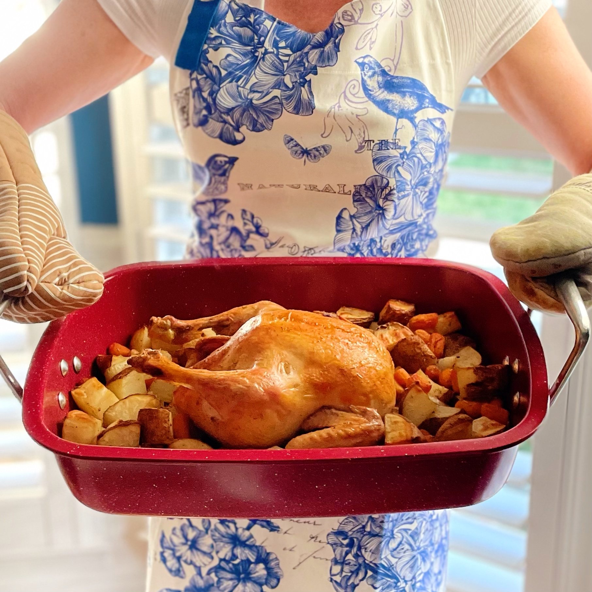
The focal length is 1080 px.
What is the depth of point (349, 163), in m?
1.155
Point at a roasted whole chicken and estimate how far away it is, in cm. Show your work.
Location: (271, 370)
Edge pixels: (131, 366), (392, 370)
Size in the image = sqrt((392 - 131)**2 + (370 - 366)**2) = 261 px
Physical size ~ 21.8 cm
Distance = focal length * physical size / size in the image = 1080 * 21.8 / 261 = 90.2 cm
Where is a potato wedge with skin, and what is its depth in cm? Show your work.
Location: (129, 408)
Edge pixels: (103, 418), (157, 398)
Size in the image = sqrt((157 - 103)**2 + (418 - 398)**2) = 58 px
Physical size ~ 4.9 cm
Distance = focal length * physical size / size in the image = 1080 * 4.9 / 58 = 91.2 cm
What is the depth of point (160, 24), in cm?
116.2
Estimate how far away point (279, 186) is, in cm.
117.8
